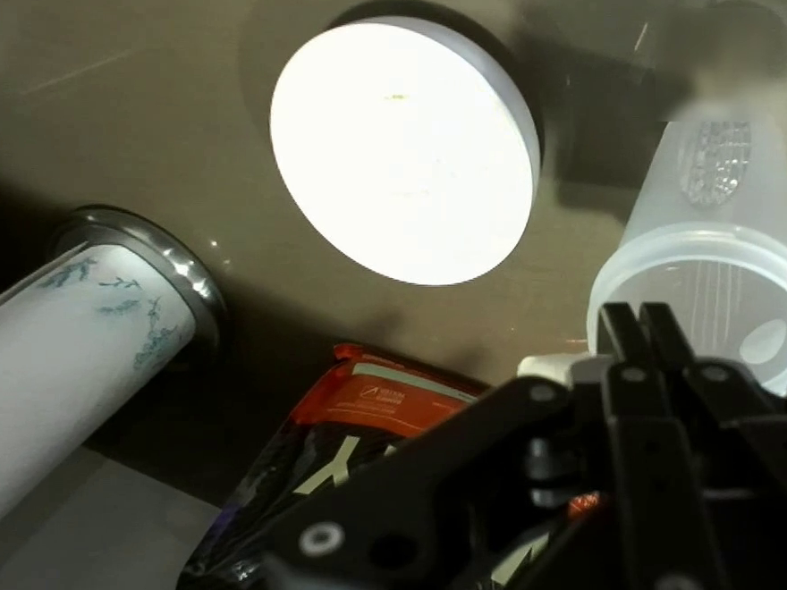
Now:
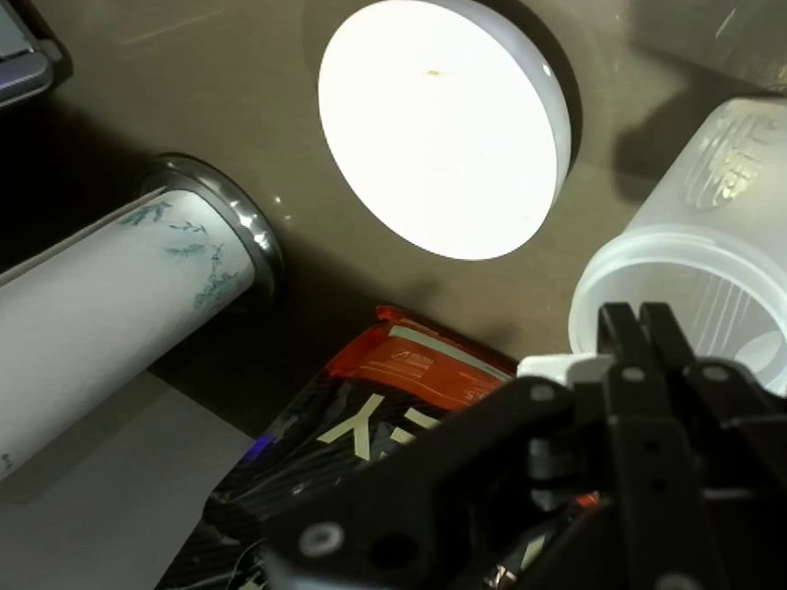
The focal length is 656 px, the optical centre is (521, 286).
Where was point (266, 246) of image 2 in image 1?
[206, 294]
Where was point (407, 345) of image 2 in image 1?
[374, 381]
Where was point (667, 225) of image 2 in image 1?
[677, 225]
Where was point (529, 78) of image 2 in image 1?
[498, 92]
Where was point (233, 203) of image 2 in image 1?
[167, 252]
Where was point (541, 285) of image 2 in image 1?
[509, 304]
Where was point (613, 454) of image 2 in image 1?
on the gripper
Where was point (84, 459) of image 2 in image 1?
[16, 552]
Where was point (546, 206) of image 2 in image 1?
[524, 222]
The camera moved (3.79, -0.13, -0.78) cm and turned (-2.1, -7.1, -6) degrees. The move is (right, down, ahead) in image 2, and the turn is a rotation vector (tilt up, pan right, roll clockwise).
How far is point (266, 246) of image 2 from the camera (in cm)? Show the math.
Same point in image 1: (206, 294)
Lens distortion: small
Corrected for the turn = (206, 294) rotated by (2.1, 7.1, 6) degrees = (303, 243)
Disparity in x = 303 - 266 = 37 px
Pixels from centre = 303 - 521 = -218 px
Depth = (focal length · move right - pixels from centre · move ahead) / disparity = (656 · 3.79 - (-218) · (-0.78)) / 37 = (2486.24 - 170.04) / 37 = 2316.2 / 37 = 62.6 cm
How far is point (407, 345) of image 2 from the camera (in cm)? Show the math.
Same point in image 1: (374, 381)
Lens distortion: small
Corrected for the turn = (374, 381) rotated by (2.1, 7.1, 6) degrees = (450, 344)
Disparity in x = 450 - 407 = 43 px
Pixels from centre = 450 - 521 = -71 px
Depth = (focal length · move right - pixels from centre · move ahead) / disparity = (656 · 3.79 - (-71) · (-0.78)) / 43 = (2486.24 - 55.38) / 43 = 2430.86 / 43 = 56.5 cm
